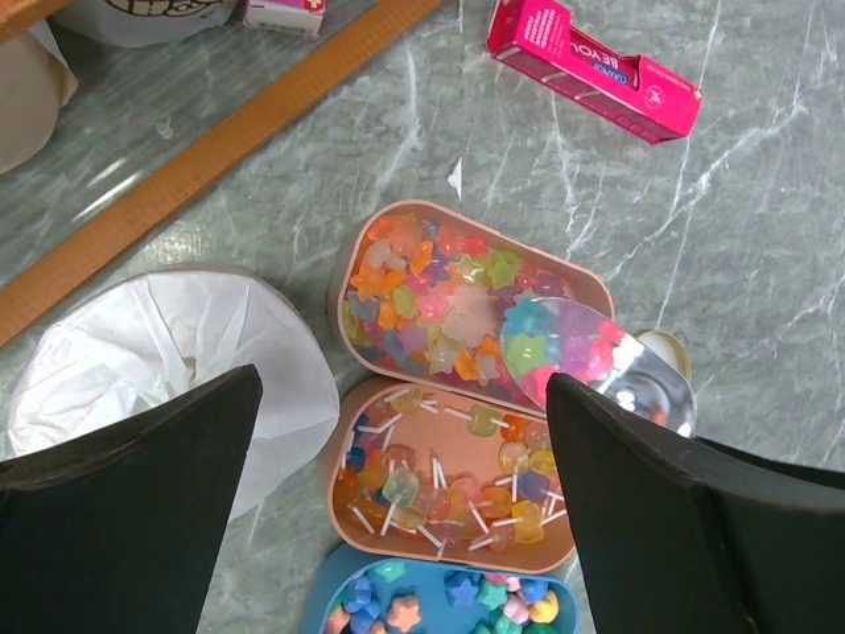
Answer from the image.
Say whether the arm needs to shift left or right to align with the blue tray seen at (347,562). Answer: Left.
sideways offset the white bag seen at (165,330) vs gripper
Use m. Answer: 0.087 meters to the left.
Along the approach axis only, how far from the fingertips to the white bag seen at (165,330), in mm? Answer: ~34 millimeters.
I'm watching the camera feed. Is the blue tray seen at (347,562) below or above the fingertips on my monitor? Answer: Below.
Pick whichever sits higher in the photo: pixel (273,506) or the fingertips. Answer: The fingertips.
